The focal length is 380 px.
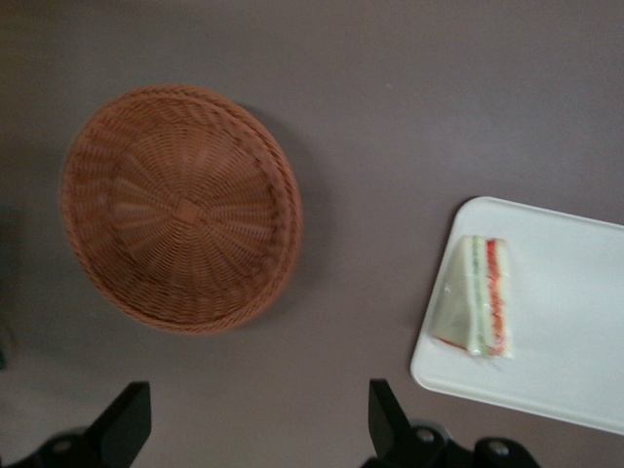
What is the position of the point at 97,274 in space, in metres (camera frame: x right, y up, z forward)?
(-0.273, -0.045, 0.471)

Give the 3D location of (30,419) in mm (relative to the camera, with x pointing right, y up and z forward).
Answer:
(-439, -279, 583)

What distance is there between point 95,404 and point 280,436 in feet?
0.93

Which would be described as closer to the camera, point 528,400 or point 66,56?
point 66,56

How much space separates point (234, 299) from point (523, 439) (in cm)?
43.5

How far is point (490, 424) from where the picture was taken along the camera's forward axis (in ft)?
1.69

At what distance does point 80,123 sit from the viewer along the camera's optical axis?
481mm

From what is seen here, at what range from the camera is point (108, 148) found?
1.483ft

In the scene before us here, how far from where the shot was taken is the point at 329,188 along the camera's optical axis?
1.537 ft

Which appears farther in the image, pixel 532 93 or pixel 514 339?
pixel 514 339

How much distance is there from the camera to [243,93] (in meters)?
0.45

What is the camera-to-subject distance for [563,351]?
0.48 metres

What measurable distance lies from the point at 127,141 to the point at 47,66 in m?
0.14

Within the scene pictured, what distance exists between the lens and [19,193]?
1.668 ft

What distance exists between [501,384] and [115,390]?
548 mm

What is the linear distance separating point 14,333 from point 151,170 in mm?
339

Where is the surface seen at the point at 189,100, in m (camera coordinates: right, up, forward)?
(-0.135, 0.150, 0.408)

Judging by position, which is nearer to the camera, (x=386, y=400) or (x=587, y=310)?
(x=386, y=400)

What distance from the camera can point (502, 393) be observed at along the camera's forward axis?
50.2cm

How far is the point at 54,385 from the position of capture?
566mm

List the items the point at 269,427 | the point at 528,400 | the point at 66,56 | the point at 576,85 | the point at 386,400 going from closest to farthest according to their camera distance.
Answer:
the point at 386,400 → the point at 576,85 → the point at 66,56 → the point at 528,400 → the point at 269,427

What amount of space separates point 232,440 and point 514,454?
0.55m

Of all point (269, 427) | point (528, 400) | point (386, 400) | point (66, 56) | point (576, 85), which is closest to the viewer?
point (386, 400)
